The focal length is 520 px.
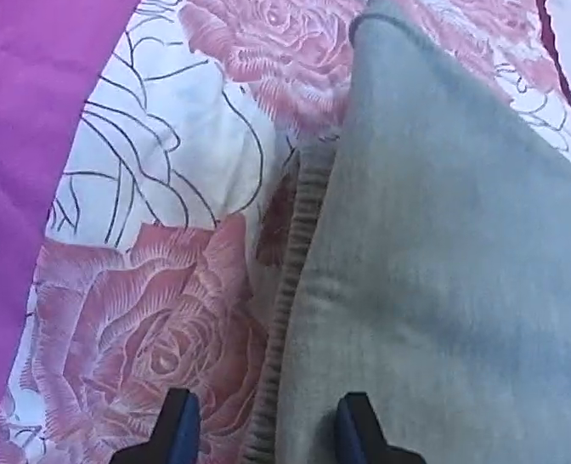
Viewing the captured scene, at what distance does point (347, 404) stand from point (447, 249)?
0.06 m

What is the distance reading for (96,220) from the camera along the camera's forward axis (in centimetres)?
17.6

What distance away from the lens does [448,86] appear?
0.17 m

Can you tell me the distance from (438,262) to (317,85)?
0.367 ft

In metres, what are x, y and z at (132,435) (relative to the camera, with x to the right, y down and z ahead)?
(-0.048, 0.063, 0.149)

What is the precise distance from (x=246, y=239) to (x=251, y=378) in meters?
0.05

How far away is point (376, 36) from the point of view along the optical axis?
16.5 centimetres

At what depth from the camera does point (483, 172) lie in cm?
16.7

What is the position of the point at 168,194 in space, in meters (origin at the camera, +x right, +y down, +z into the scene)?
(-0.042, -0.014, 0.182)

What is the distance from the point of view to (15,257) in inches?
6.98

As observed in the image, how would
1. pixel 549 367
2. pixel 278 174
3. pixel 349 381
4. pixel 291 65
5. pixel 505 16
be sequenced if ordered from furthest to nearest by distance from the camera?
1. pixel 505 16
2. pixel 291 65
3. pixel 278 174
4. pixel 549 367
5. pixel 349 381

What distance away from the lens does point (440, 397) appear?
0.434 ft

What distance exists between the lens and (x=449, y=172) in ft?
0.52

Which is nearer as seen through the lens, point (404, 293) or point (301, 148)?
point (404, 293)

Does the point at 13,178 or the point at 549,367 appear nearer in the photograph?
the point at 549,367

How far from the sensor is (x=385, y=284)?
0.14m

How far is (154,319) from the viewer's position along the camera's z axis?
0.548 feet

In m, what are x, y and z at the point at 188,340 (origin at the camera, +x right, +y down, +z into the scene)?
(-0.031, 0.034, 0.160)

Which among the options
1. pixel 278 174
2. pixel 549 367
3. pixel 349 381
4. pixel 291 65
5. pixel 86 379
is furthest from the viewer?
pixel 291 65

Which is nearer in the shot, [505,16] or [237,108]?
[237,108]

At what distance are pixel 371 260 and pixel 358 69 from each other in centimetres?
6.3

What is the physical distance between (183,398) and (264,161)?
0.10m

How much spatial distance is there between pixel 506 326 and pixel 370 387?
52 mm
